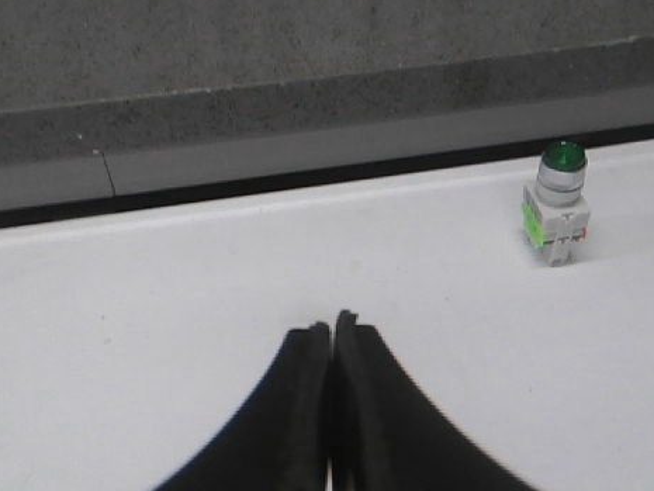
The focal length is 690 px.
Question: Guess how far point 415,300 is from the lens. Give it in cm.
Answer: About 44.3cm

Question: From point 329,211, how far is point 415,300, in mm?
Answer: About 103mm

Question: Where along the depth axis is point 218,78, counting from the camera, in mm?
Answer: About 460mm

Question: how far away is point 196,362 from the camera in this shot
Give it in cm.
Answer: About 41.7cm

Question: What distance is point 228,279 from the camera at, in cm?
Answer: About 46.3cm

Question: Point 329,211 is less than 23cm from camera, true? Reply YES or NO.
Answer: NO

